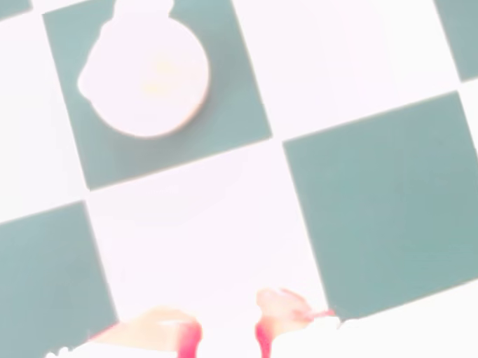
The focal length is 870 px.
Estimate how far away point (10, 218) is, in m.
0.16
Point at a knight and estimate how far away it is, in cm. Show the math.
Pixel: (146, 73)
Opposite edges: (119, 131), (175, 18)
Apparent size = √((175 - 119)² + (131 - 18)²) = 126 px
Actual size ≈ 2.3 cm
Distance from the camera = focal length × actual size / apparent size = 870 × 2.3 / 126 = 15.9 cm
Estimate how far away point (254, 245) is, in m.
0.16
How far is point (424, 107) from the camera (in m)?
0.16
